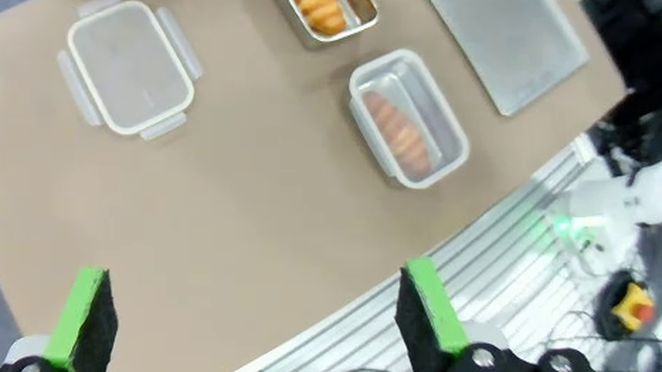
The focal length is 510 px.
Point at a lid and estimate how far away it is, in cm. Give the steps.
Location: (135, 77)
Edges: (86, 89), (170, 44)
Size in the image = √((170 - 86)² + (89 - 44)²) = 95 px
Actual size ≈ 13.5 cm
Distance = focal length · actual size / size in the image = 510 · 13.5 / 95 = 72.5 cm
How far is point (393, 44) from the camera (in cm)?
80.8
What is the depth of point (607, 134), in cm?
194.2
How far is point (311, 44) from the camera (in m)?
0.741
